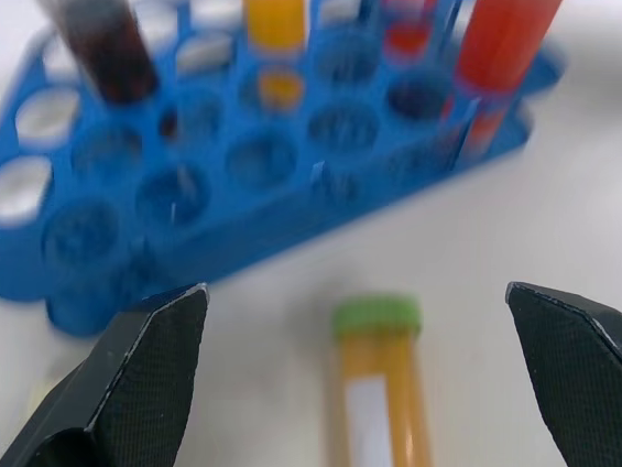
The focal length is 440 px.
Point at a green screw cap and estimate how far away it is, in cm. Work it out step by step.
Location: (377, 315)
Endpoints: (333, 317), (421, 312)
Size in the image = √((421 - 333)² + (317 - 312)²) = 88 px
Physical size ≈ 3.1 cm
Distance from the camera = focal length · physical size / size in the image = 440 · 3.1 / 88 = 15.5 cm
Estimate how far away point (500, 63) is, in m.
0.163
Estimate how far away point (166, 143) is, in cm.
17.4
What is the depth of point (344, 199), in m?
0.192
